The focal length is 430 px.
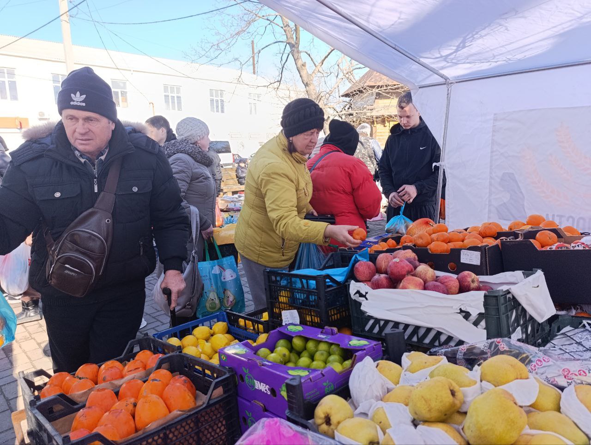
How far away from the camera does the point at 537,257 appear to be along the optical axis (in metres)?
2.28

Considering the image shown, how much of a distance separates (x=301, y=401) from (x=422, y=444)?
405 millimetres

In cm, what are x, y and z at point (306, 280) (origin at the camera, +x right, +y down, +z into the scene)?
(6, 29, 216)

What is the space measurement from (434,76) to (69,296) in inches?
152

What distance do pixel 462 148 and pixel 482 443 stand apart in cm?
390

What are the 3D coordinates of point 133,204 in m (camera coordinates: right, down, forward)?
(-0.92, -0.10, 2.43)

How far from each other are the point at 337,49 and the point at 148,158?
2385 millimetres

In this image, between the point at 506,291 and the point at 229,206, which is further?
the point at 229,206

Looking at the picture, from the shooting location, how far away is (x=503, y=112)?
417 centimetres

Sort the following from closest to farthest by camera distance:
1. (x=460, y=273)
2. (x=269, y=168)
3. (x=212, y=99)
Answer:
1. (x=460, y=273)
2. (x=269, y=168)
3. (x=212, y=99)

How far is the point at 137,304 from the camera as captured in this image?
2621 mm

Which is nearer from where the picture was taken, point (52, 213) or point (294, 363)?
point (294, 363)

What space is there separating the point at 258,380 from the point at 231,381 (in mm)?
154

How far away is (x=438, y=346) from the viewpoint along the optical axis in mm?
1805

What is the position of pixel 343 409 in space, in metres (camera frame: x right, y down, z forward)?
(0.15, 0.57, 1.32)

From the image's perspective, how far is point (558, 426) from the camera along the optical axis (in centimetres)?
115

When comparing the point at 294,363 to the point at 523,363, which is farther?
the point at 294,363

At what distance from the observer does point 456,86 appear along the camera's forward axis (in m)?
4.38

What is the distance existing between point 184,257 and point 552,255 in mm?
2106

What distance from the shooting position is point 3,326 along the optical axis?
295 centimetres

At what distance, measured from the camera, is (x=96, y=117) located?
2.29m

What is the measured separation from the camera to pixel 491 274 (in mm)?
2293

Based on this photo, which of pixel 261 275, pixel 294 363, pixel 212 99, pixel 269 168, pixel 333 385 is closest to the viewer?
pixel 333 385
